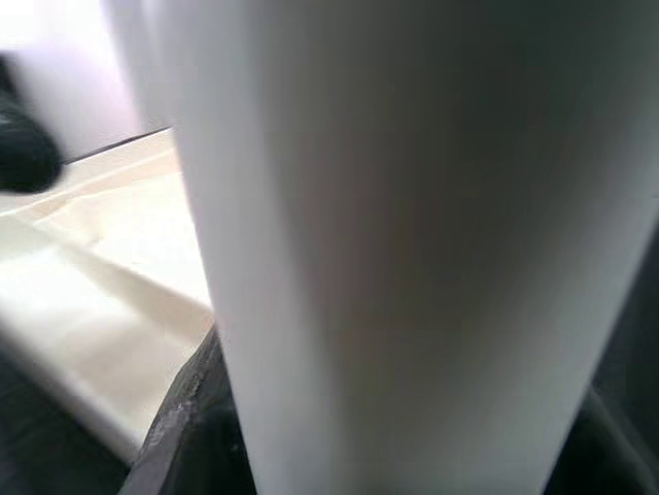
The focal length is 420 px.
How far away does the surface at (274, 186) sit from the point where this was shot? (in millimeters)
43
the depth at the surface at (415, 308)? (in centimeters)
4.7
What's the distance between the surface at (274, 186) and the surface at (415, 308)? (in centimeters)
2.1
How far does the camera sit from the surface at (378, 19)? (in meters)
0.034
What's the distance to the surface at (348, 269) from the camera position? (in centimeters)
4.5
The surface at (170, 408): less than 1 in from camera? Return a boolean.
False
